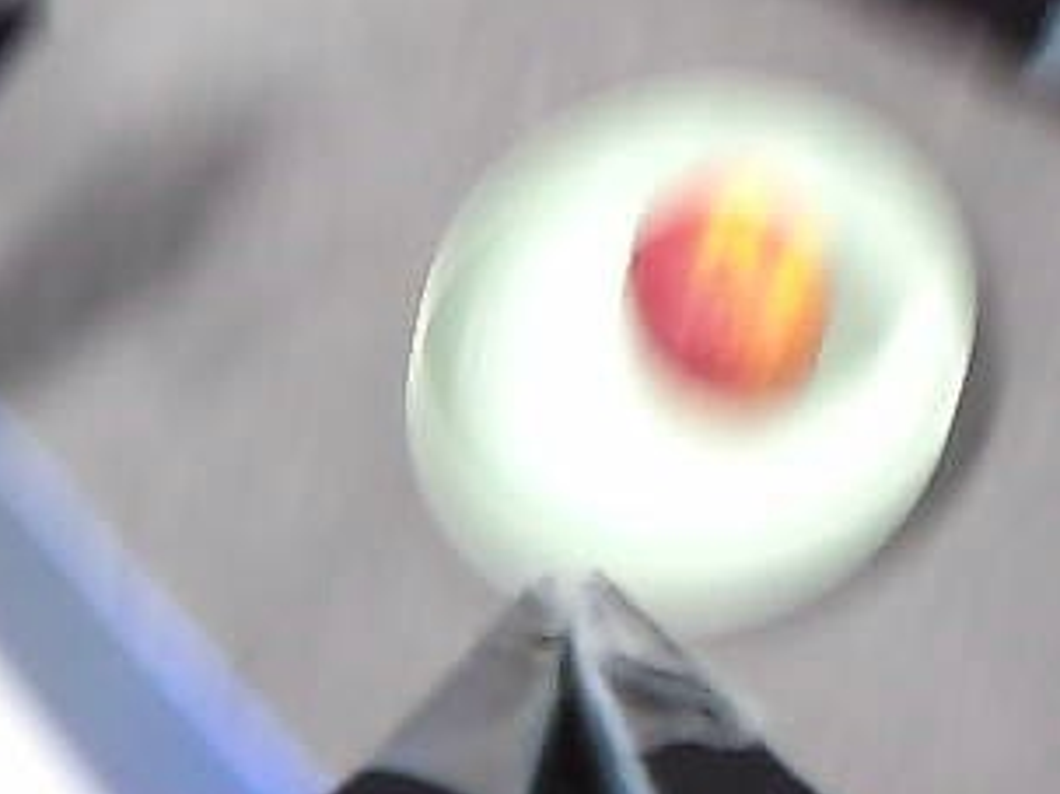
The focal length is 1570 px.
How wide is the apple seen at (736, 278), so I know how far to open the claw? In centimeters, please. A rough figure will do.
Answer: 7
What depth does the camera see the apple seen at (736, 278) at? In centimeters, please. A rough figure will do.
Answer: 52
